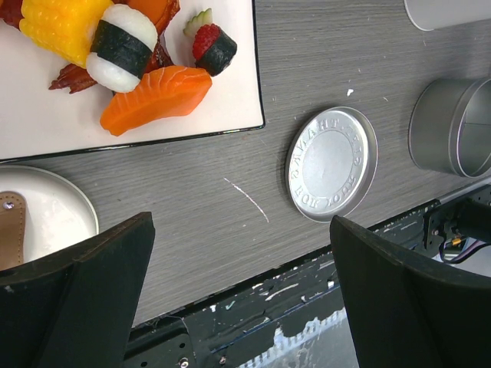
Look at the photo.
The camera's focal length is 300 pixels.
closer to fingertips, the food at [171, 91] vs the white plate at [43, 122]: The food.
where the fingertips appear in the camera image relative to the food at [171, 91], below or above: Below.
